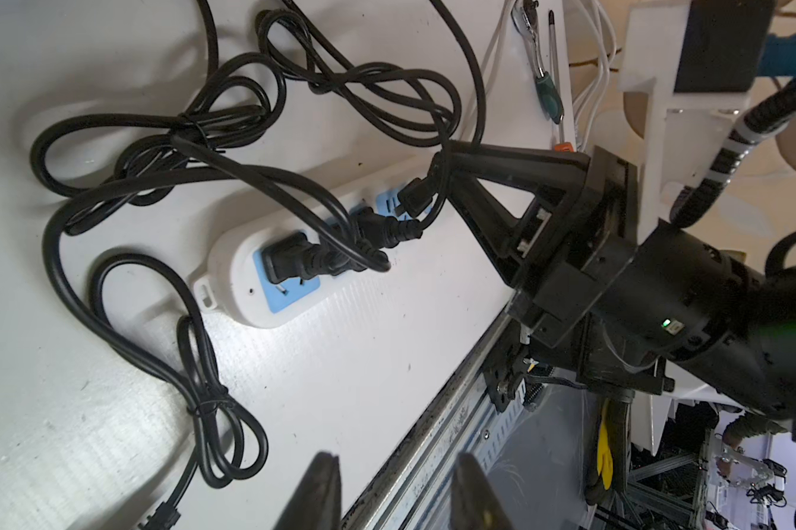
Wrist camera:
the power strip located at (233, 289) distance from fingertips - 0.128 metres
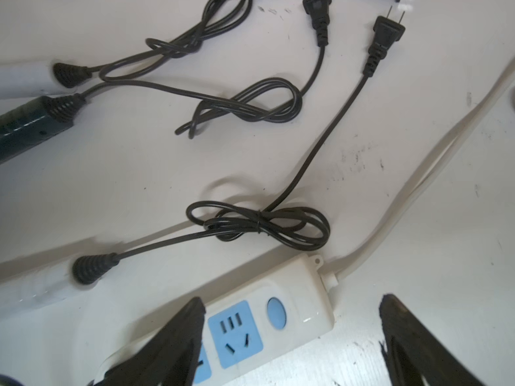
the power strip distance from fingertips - 0.082 metres
